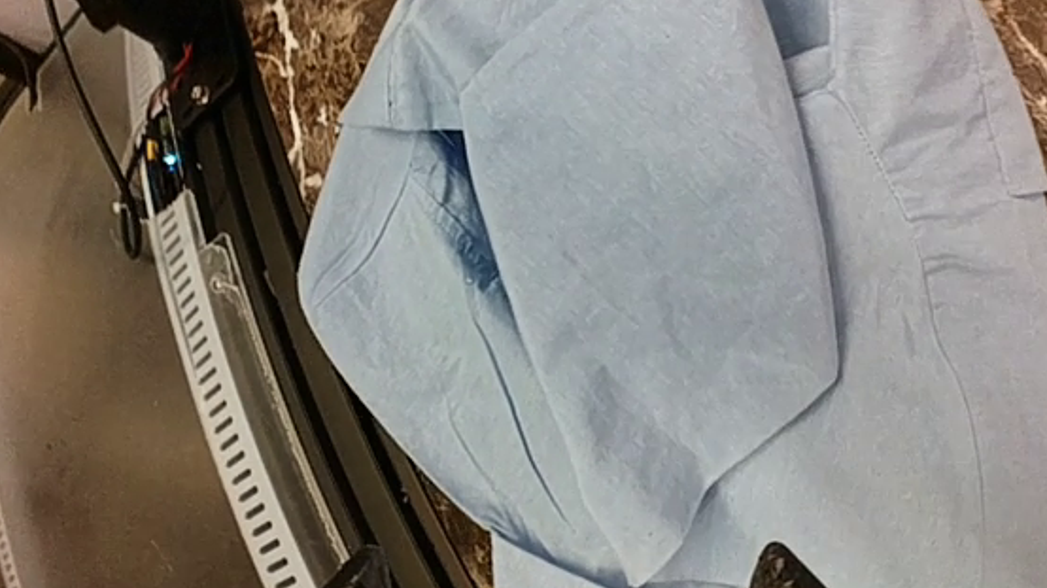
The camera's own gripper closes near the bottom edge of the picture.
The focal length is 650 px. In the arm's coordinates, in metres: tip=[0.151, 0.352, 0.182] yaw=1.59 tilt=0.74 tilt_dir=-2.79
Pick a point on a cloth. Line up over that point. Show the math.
Cloth: pixel (681, 263)
Where the gripper would land: (684, 480)
Gap right in the image: about 0.002 m
Gap up in the image: about 0.081 m
Image right, in the arm's axes = (cos(yaw), sin(yaw)) = (cos(1.59), sin(1.59)) = (-0.019, 1.000)
Image up, in the arm's axes = (-sin(yaw), cos(yaw)) = (-1.000, -0.019)
Move = gap right * image right + gap up * image up = 0.002 * (-0.019, 1.000) + 0.081 * (-1.000, -0.019) = (-0.081, 0.000) m
New position = tip + move = (0.151, 0.352) + (-0.081, 0.000) = (0.070, 0.352) m
Length of the move = sqrt((-0.081)^2 + 0.000^2) = 0.081 m
Lined up already (within 0.02 m)? 0.081 >= 0.02, so no
